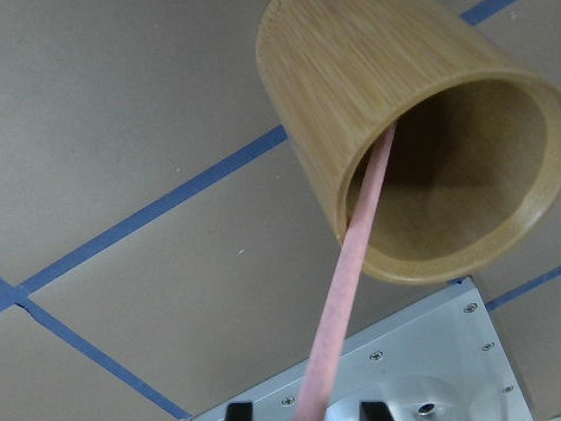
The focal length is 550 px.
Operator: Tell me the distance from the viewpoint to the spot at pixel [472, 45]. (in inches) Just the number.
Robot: 6.6
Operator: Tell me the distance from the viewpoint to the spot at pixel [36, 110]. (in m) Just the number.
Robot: 0.262
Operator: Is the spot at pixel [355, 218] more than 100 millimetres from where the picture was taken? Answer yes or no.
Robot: Yes
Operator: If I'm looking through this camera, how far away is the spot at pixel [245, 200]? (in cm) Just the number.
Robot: 32.3
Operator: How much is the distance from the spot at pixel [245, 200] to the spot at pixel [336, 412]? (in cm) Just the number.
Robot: 22.7
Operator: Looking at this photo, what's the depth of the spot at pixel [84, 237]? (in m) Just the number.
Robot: 0.312
